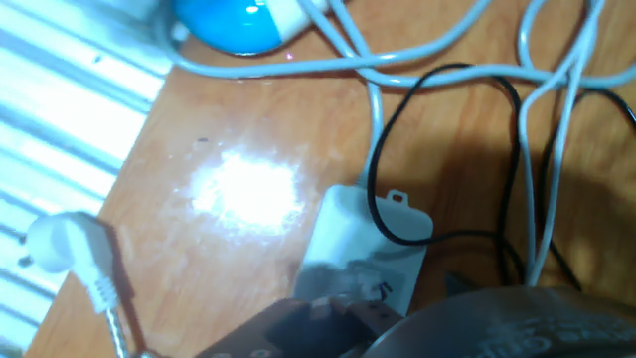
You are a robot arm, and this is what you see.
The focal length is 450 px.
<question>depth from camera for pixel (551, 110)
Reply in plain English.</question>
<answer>Relative to the camera, pixel (551, 110) sits at a depth of 31.3 centimeters.</answer>
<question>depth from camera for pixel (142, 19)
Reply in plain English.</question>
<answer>Relative to the camera, pixel (142, 19) sits at a depth of 30.1 centimeters.</answer>
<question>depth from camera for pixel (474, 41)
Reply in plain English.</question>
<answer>Relative to the camera, pixel (474, 41) sits at a depth of 31.2 centimeters.</answer>
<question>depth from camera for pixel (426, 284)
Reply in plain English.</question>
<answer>Relative to the camera, pixel (426, 284) sits at a depth of 30.4 centimeters.</answer>
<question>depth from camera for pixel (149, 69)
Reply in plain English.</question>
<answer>Relative to the camera, pixel (149, 69) sits at a depth of 30.0 centimeters.</answer>
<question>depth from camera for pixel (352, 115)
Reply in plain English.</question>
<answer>Relative to the camera, pixel (352, 115) sits at a depth of 30.6 centimeters.</answer>
